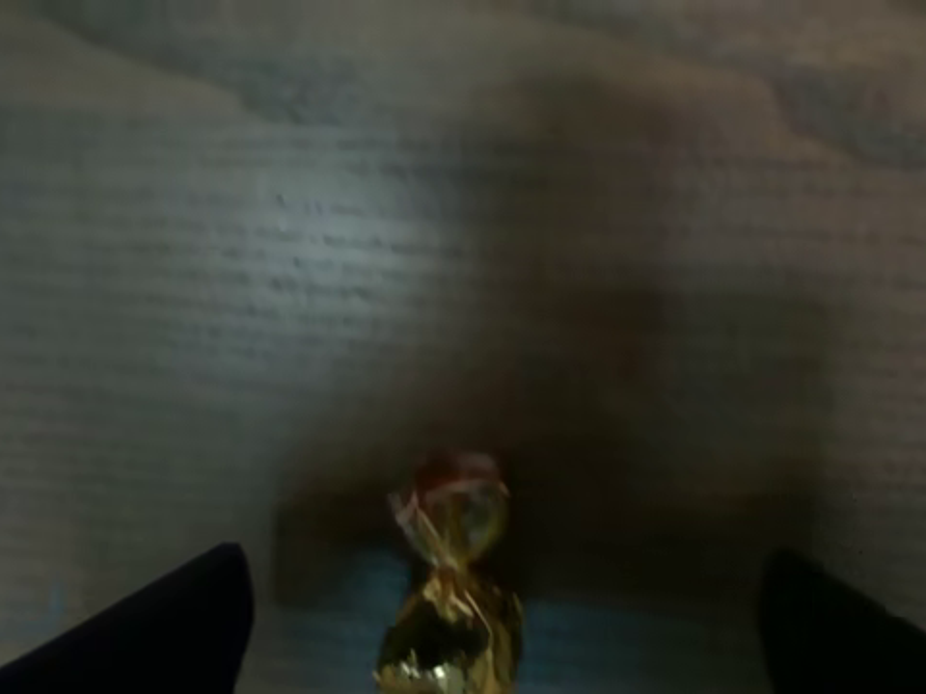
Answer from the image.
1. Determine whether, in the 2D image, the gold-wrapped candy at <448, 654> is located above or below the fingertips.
below
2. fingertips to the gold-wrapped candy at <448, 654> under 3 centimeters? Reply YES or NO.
YES
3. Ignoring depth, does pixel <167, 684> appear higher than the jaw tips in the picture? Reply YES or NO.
NO
